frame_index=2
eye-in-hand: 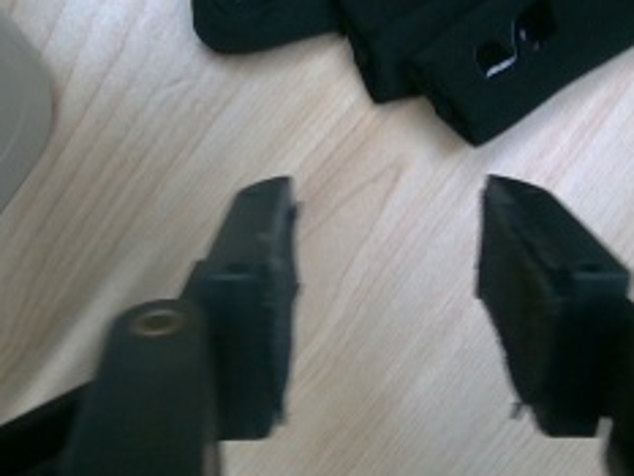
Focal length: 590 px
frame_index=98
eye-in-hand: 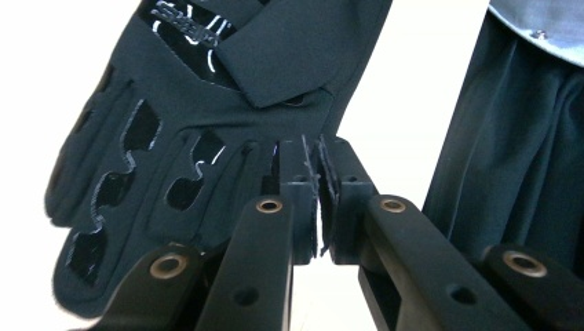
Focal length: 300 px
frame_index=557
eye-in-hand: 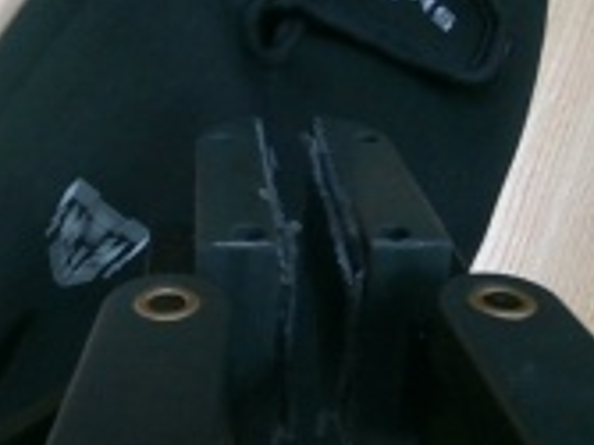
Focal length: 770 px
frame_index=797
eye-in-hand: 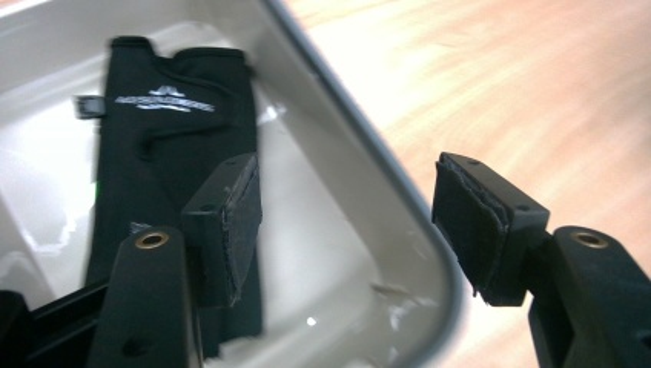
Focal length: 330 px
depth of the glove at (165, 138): 18.9 cm.
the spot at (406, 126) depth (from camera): 26.1 cm.
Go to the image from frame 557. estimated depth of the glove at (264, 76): 14.4 cm.
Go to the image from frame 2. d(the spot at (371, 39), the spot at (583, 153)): 7.3 cm.
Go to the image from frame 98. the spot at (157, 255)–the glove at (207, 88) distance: 7.5 cm.
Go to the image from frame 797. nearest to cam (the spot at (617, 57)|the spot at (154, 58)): The spot at (154, 58).
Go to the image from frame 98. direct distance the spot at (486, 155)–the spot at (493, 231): 4.9 cm.
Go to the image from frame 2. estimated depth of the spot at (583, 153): 17.3 cm.
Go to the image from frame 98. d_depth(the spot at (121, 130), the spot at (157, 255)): 4.7 cm.
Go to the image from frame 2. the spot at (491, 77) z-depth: 16.0 cm.
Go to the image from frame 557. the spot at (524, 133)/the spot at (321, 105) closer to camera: The spot at (321, 105).
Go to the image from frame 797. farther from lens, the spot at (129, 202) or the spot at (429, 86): The spot at (429, 86).
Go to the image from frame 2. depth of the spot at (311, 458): 16.8 cm.
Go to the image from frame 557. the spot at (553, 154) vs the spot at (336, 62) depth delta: 4.4 cm.
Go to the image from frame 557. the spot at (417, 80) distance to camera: 15.8 cm.
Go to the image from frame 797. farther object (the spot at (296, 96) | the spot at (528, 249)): The spot at (296, 96).
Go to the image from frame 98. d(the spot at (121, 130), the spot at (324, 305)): 11.5 cm.
